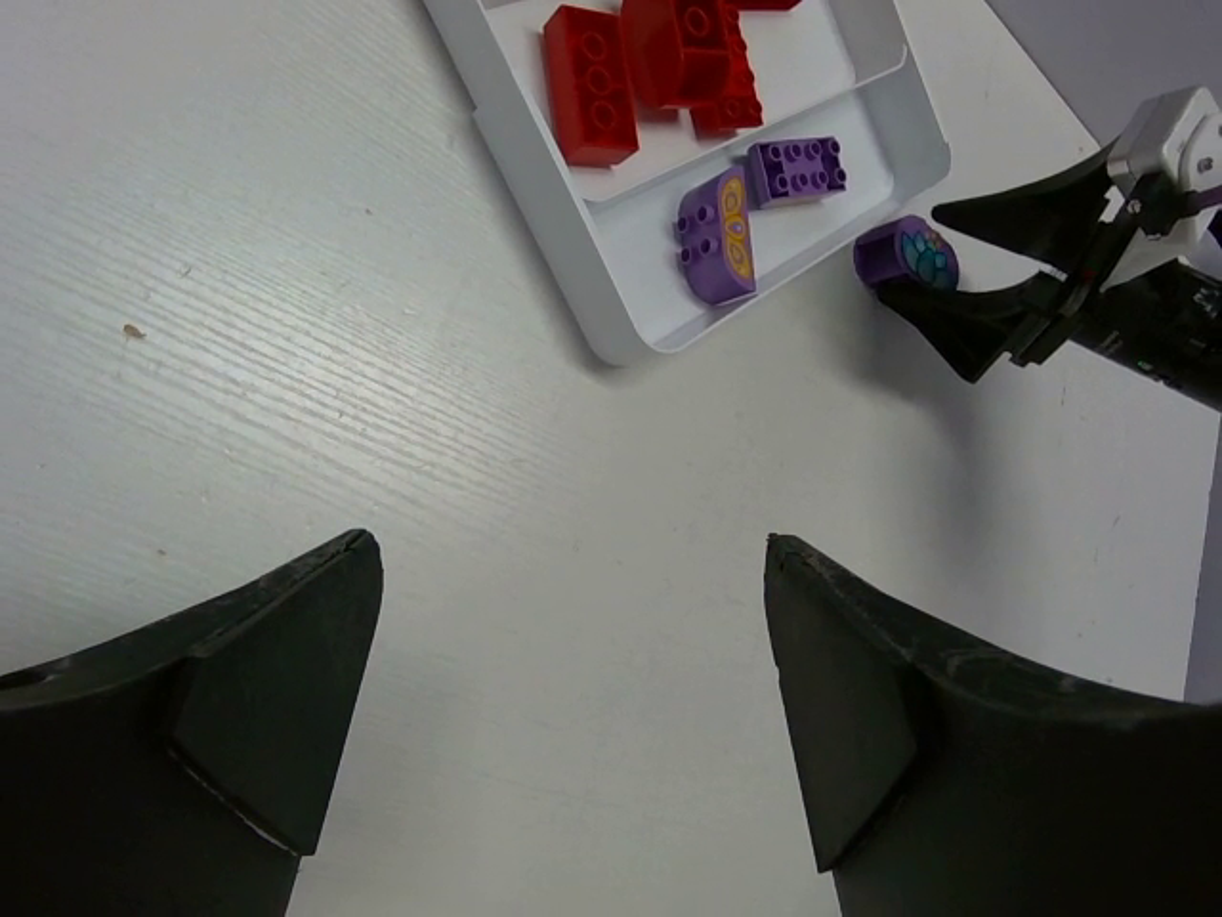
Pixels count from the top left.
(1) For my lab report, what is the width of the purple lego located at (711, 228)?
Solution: 3.6 cm.
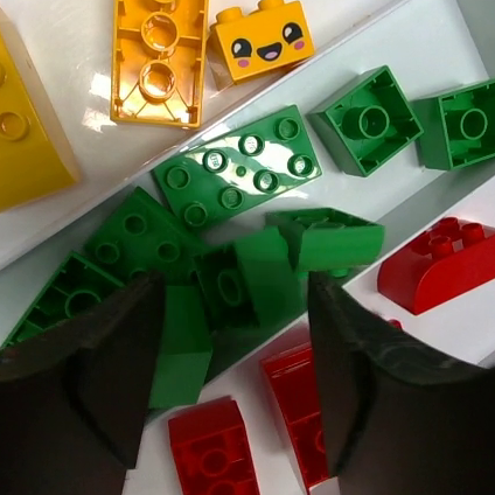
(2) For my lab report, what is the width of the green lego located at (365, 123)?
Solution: 3.6 cm.
